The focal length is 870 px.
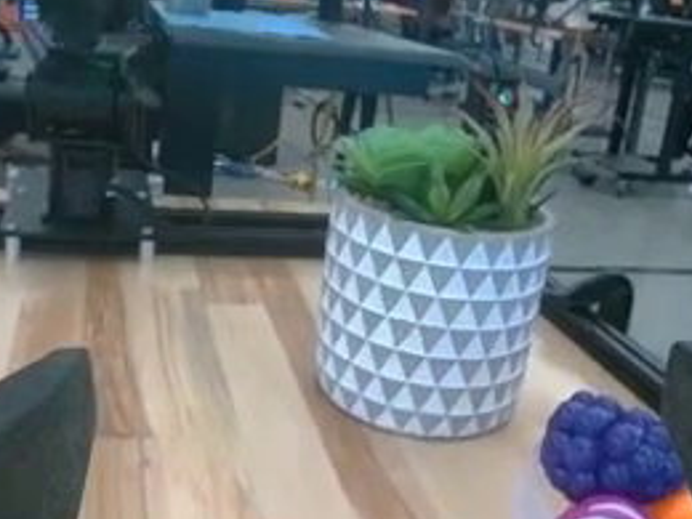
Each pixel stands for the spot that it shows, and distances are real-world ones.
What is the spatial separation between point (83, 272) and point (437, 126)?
314 millimetres

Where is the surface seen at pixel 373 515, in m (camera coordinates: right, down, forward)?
(0.013, 0.123, 0.425)

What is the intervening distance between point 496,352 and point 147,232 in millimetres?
343

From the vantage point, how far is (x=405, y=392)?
487 mm

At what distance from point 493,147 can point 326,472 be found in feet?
0.656

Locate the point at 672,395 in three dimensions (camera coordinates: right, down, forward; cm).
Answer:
(4.0, 1.7, 11.0)

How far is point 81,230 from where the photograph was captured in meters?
0.701

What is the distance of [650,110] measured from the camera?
4.890m

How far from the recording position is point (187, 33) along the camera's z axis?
1.157 m

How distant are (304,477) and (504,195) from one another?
0.611 ft

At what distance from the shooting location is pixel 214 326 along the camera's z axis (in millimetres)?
609

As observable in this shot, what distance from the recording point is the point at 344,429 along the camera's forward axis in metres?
0.498

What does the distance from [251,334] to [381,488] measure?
7.39 inches

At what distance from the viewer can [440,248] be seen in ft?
1.499

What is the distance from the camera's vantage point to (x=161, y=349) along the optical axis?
562mm

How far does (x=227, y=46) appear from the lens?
1112 millimetres

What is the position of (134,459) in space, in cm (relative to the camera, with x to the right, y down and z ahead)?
(-10.8, 10.1, 44.0)
